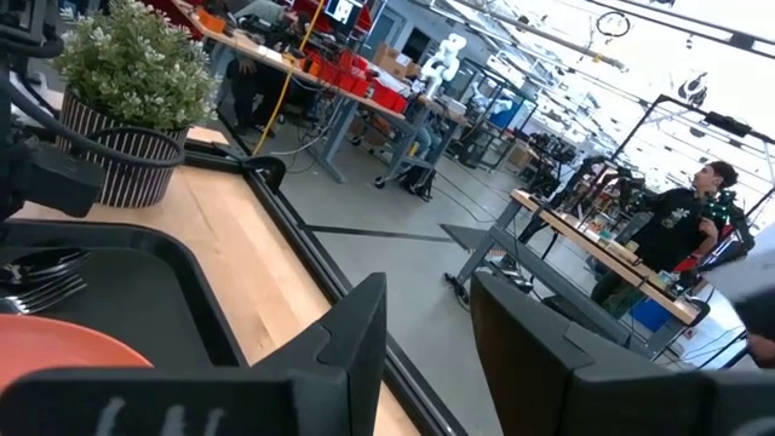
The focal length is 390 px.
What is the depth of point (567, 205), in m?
2.532
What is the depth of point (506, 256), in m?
2.745
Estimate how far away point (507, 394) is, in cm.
7.9
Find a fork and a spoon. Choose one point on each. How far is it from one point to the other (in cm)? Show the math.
Fork: pixel (26, 303), depth ~ 32.5 cm
Spoon: pixel (39, 267), depth ~ 35.0 cm
Offset across the image ~ 3.0 cm
Depth offset = 35.0 - 32.5 = 2.5 cm
Distance = sqrt(offset across the image**2 + depth offset**2) = sqrt(3.0**2 + 2.5**2) = 3.9 cm
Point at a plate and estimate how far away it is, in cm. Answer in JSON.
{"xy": [44, 344], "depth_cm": 28.6}
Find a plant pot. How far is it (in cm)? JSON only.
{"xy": [136, 185], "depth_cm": 47.5}
